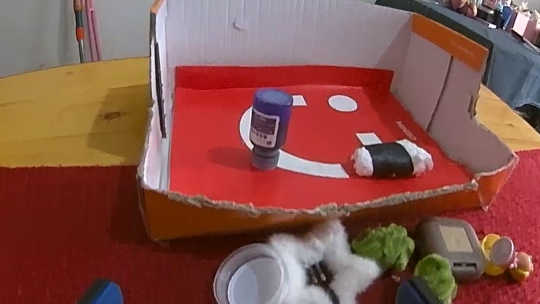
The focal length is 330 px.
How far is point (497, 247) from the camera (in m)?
0.183
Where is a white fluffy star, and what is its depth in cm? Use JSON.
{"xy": [334, 268], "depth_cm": 18.0}
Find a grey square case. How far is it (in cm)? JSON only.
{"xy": [453, 247], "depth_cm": 18.6}
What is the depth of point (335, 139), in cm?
29.6
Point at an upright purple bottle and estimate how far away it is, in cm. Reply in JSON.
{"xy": [270, 128], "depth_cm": 22.3}
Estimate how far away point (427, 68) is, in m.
0.312
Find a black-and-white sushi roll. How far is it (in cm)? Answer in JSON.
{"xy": [391, 160], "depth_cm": 24.5}
